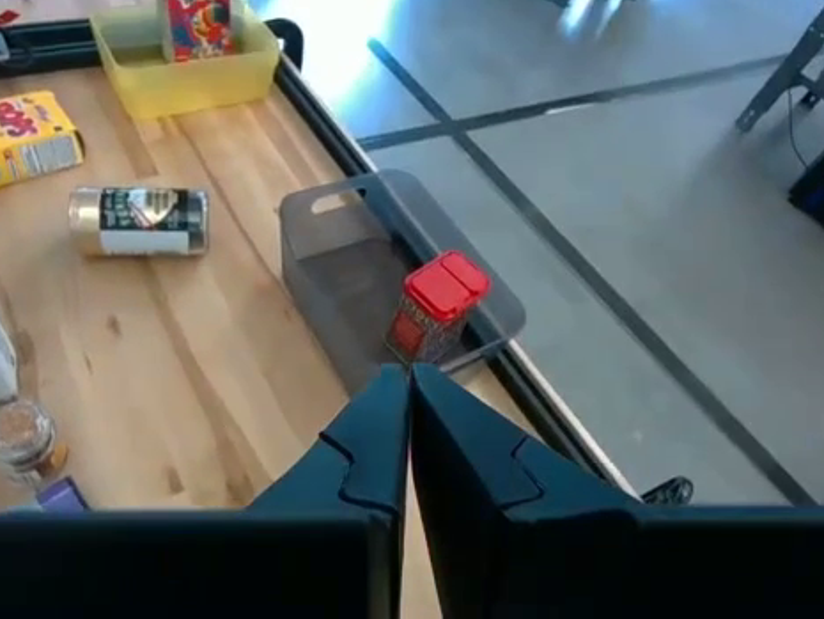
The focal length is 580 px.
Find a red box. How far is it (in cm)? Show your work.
Position in the image: (202, 22)
Opposite edges: (162, 21), (229, 17)
Apparent span = sqrt((229 - 162)^2 + (21 - 17)^2) = 67 px
Physical span: about 7.5 cm
Distance = focal length * physical span / apparent span = 580 * 7.5 / 67 = 64.9 cm
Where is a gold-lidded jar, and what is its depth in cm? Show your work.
Position in the image: (128, 220)
Opposite edges: (69, 220), (208, 220)
Apparent span = 208 - 69 = 139 px
Physical span: about 11.0 cm
Distance = focal length * physical span / apparent span = 580 * 11.0 / 139 = 45.9 cm
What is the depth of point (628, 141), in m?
2.38
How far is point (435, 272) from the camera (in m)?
0.46
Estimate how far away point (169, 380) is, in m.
0.46
